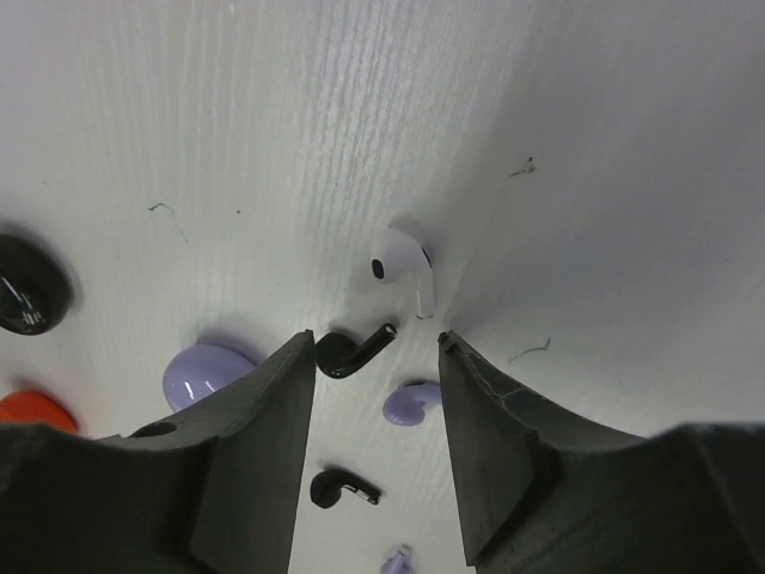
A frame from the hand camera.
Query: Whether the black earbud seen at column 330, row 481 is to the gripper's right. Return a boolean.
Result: False
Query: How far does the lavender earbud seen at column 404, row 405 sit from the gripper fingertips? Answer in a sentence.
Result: I'd put it at 0.032 m.
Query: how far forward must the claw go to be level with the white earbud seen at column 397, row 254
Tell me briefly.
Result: Approximately 0.016 m.
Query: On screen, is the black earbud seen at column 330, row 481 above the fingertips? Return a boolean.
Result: False.
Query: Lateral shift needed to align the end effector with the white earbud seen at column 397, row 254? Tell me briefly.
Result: Estimate: 0.006 m to the right.
